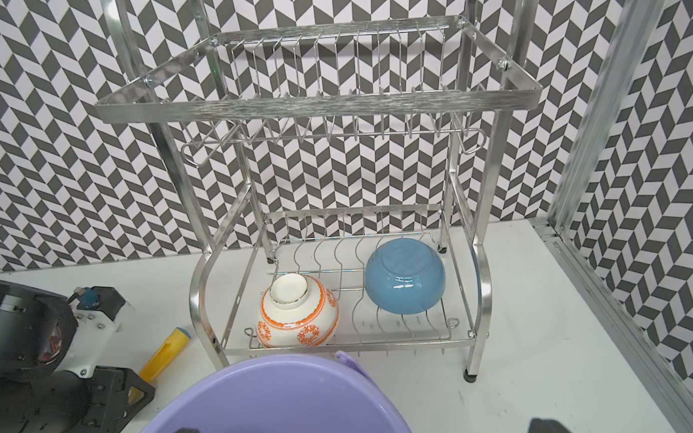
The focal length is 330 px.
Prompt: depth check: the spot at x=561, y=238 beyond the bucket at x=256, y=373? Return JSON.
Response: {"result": true}

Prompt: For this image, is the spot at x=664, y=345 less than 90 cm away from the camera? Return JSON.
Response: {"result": true}

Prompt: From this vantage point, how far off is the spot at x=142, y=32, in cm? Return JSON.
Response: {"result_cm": 45.7}

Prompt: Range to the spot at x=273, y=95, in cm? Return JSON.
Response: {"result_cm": 51.8}

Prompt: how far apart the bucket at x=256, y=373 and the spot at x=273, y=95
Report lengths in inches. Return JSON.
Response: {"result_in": 15.3}

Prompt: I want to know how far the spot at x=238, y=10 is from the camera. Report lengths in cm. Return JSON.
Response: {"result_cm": 45.2}

